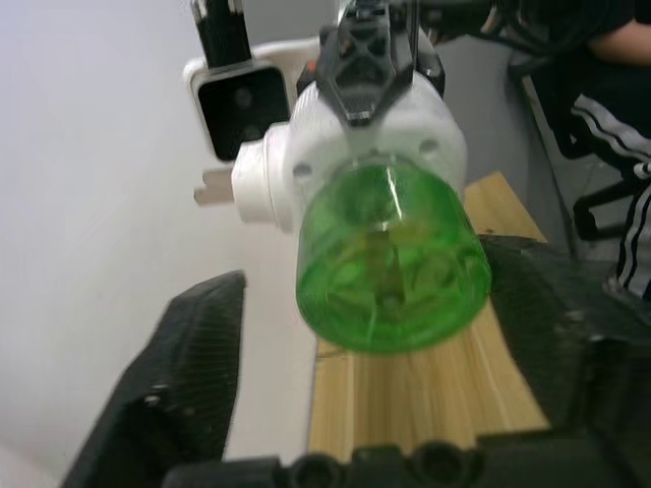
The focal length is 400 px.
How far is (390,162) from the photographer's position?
0.108 m

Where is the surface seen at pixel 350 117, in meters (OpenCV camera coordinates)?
(0.006, -0.034, 0.108)

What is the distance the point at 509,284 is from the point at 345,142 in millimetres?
55

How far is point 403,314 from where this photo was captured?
0.320 ft

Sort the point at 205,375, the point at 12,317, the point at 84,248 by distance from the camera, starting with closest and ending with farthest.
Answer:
the point at 205,375 < the point at 12,317 < the point at 84,248

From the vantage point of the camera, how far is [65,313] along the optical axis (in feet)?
0.854

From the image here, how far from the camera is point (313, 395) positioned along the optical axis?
1.356 ft

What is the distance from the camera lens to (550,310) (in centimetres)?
7.0

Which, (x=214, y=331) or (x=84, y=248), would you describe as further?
(x=84, y=248)

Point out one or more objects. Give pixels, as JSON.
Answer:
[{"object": "bottle", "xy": [392, 259]}]

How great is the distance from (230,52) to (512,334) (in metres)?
0.164

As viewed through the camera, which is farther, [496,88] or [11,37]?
[496,88]

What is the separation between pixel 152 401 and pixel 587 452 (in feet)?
0.209

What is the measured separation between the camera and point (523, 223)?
418 mm

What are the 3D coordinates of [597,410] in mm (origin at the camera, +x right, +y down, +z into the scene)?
(45, 28, 66)

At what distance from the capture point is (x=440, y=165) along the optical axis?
113 mm

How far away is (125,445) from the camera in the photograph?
6.4 centimetres

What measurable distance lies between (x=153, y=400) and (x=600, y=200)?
3.563 feet
